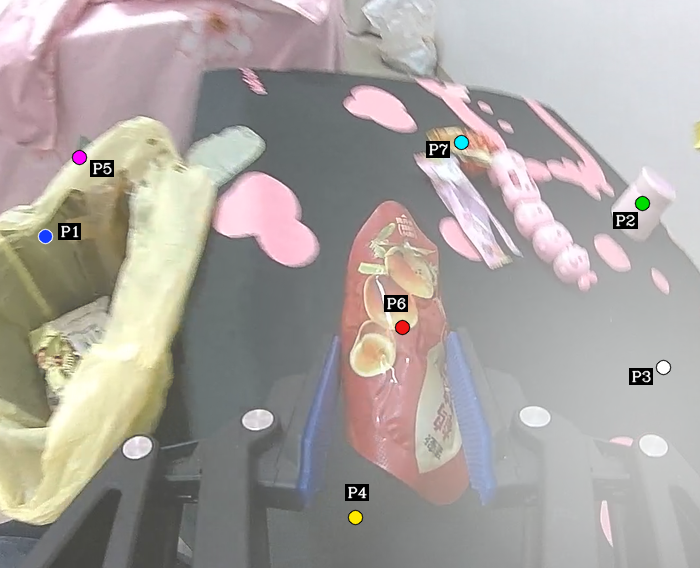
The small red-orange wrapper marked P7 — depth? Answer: ~34.1 cm
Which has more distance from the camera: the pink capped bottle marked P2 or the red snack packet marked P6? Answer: The pink capped bottle
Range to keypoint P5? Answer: ~26.4 cm
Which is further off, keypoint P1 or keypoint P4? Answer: Keypoint P1
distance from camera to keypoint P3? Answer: ~24.9 cm
